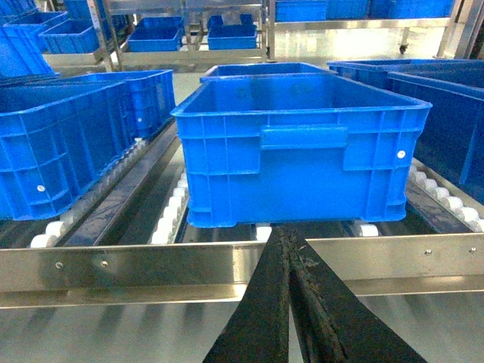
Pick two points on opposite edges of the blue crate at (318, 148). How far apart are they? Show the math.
Physical size ≈ 29.0 cm
Edge pixels: (184, 153), (414, 145)
Apparent size = √((414 − 184)² + (153 − 145)²) = 230 px
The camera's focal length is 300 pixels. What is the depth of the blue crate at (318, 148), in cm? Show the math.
Distance = focal length × physical size ÷ apparent size = 300 × 29.0 ÷ 230 = 37.8 cm
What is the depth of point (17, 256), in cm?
36.7
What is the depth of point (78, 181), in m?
0.52
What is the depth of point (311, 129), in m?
0.35
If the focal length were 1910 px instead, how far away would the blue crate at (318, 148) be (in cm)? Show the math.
Distance = focal length × physical size ÷ apparent size = 1910 × 29.0 ÷ 230 = 240.8 cm
